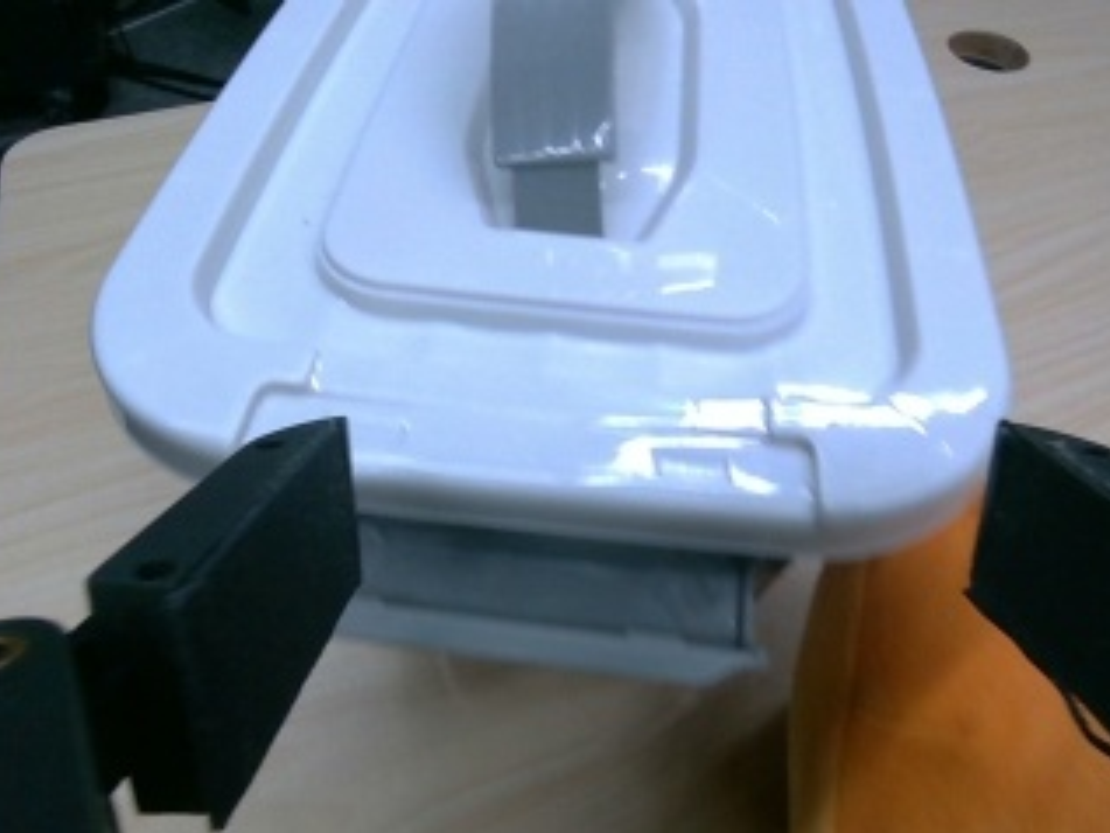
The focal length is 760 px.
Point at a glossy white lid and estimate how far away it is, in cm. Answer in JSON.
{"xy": [558, 334], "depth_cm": 14.2}
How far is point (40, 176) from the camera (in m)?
0.37
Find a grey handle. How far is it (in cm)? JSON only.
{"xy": [558, 120], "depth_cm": 15.3}
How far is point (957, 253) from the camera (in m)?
0.15
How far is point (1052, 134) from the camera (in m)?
0.43
